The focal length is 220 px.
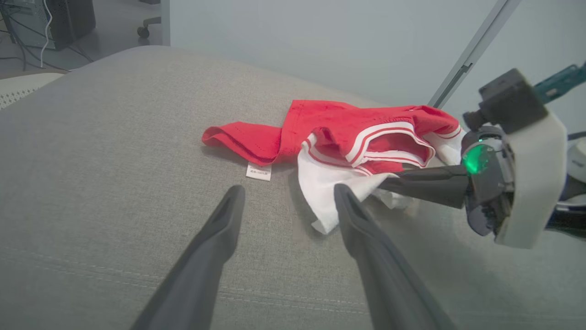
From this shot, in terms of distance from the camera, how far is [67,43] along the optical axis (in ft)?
3.524

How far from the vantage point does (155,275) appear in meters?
0.166

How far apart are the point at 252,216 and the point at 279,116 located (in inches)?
6.71

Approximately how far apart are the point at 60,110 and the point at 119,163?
11.6cm

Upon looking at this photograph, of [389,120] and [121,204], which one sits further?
[389,120]

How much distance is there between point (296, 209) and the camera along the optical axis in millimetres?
224

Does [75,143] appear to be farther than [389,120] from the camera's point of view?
No

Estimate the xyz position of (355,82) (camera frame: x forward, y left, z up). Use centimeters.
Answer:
(81.2, -22.8, 34.0)

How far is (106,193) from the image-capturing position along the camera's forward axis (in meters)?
0.185

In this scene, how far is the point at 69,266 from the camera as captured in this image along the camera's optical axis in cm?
15.3

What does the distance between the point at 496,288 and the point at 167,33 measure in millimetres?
996

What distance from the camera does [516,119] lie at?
0.133 meters

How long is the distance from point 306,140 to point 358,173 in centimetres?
6.7

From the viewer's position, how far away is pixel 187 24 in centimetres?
70.3

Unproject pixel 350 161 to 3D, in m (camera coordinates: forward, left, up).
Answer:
(0.235, -0.060, 0.015)

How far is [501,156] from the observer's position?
0.152m

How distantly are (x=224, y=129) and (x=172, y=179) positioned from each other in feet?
0.222

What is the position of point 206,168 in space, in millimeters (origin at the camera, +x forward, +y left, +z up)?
(224, 87, 7)

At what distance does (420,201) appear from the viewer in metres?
0.281

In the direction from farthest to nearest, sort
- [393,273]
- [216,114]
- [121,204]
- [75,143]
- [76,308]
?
1. [216,114]
2. [75,143]
3. [121,204]
4. [76,308]
5. [393,273]

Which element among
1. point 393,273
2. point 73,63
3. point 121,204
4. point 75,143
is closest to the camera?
point 393,273

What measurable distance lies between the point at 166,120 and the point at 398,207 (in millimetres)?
286
